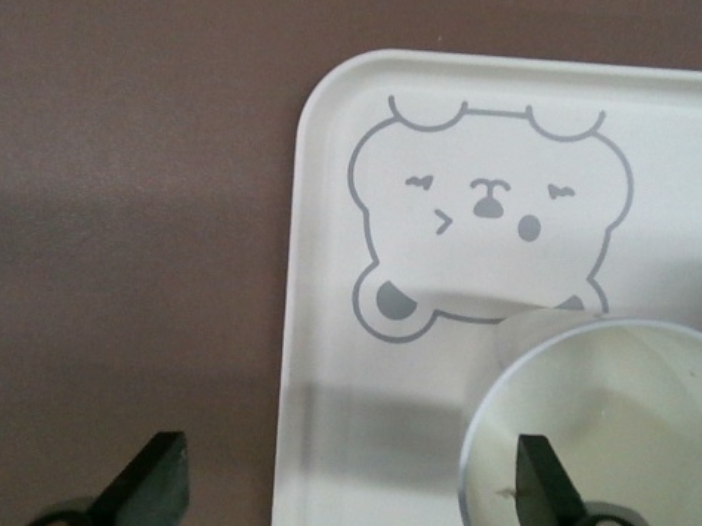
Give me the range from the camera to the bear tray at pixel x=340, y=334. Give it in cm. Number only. 21.4
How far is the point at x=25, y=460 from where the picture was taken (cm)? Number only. 23.3
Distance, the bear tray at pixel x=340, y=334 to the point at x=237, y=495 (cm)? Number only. 7.6
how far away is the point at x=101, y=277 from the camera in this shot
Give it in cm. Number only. 22.5
